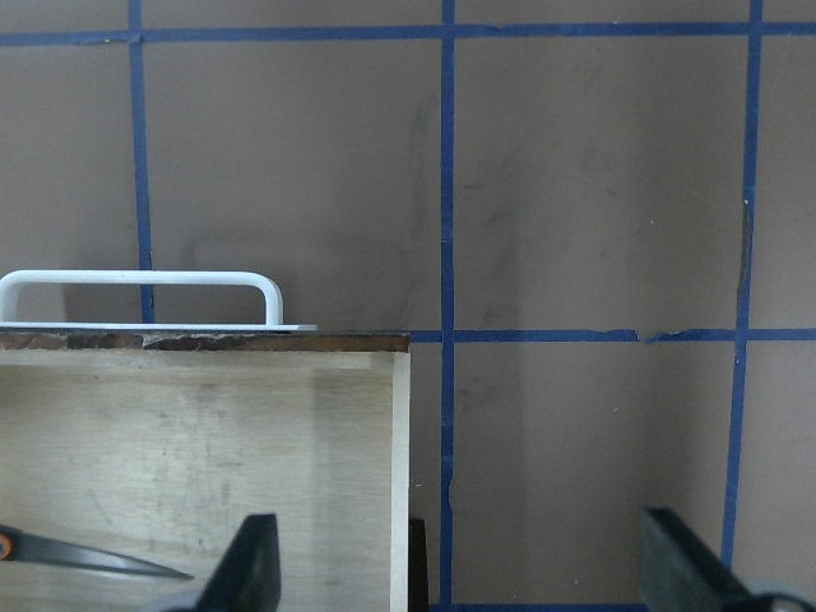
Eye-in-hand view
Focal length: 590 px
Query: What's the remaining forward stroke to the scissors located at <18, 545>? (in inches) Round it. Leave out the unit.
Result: 8
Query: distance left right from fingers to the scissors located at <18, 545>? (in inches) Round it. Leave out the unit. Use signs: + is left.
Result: +10
